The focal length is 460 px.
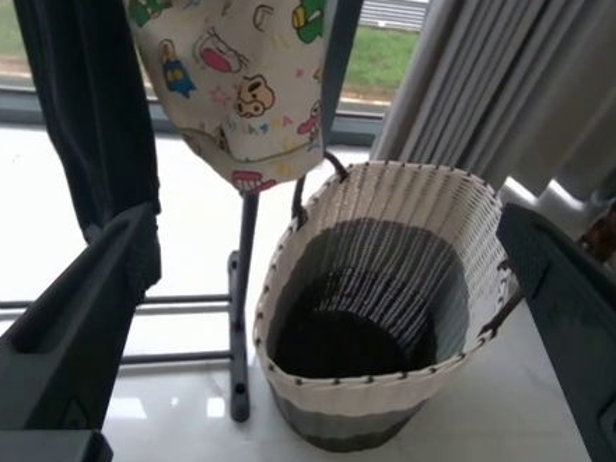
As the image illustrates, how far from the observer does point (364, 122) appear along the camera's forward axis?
146.7 centimetres

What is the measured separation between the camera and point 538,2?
991 millimetres

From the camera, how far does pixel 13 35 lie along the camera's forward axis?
1.16 meters

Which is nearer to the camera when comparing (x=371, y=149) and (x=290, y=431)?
(x=290, y=431)

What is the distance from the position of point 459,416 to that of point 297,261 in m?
0.53

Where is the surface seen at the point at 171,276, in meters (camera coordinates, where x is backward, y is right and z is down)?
(-1.036, -0.317, 0.104)

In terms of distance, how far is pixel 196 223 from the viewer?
44.27 inches

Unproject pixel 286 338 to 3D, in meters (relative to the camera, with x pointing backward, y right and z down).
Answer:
(-0.960, -0.047, 0.226)

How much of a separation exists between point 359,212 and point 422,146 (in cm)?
49.5

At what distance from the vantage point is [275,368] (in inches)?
22.34

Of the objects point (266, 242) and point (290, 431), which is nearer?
point (290, 431)

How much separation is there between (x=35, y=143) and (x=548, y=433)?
1.43 meters

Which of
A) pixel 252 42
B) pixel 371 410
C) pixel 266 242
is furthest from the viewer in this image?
pixel 266 242

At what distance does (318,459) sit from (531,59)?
1021 mm

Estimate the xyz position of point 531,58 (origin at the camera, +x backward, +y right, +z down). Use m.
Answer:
(-1.087, 0.531, -0.413)

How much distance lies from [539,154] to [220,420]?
1166 mm

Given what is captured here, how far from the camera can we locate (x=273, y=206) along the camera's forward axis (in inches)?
47.47

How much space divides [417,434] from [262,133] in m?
0.80

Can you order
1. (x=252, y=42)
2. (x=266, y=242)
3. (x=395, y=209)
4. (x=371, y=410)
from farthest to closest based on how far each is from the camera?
(x=266, y=242)
(x=395, y=209)
(x=371, y=410)
(x=252, y=42)

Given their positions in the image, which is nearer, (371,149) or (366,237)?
(366,237)

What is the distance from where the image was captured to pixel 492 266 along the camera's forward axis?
2.448 feet

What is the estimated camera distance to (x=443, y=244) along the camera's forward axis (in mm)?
922

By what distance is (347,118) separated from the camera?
57.43 inches
